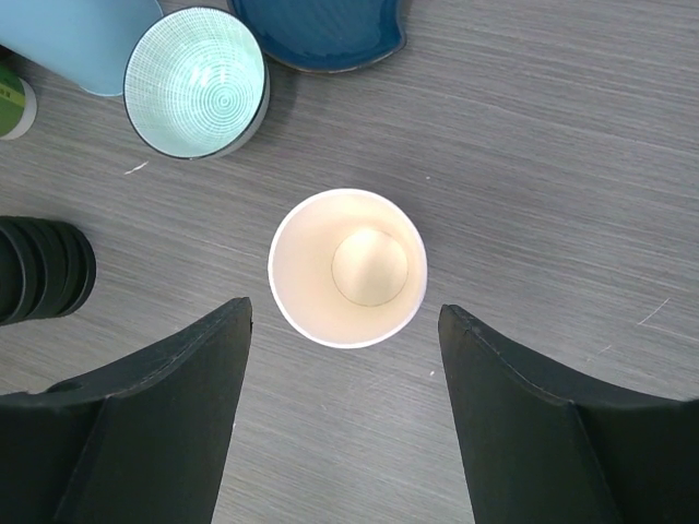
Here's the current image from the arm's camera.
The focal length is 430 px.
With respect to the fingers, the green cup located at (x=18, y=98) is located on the left.
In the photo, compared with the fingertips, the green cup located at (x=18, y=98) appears higher.
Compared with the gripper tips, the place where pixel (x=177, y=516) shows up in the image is lower.
